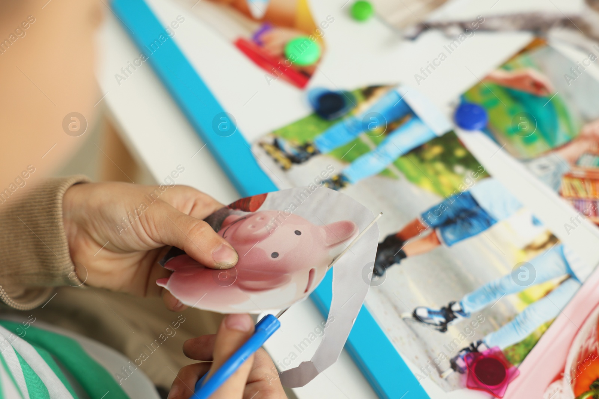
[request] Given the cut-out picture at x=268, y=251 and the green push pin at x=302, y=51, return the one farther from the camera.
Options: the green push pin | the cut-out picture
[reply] the green push pin
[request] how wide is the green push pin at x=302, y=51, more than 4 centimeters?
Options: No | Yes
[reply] No
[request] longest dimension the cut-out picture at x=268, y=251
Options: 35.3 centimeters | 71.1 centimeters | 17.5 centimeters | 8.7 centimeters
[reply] 8.7 centimeters
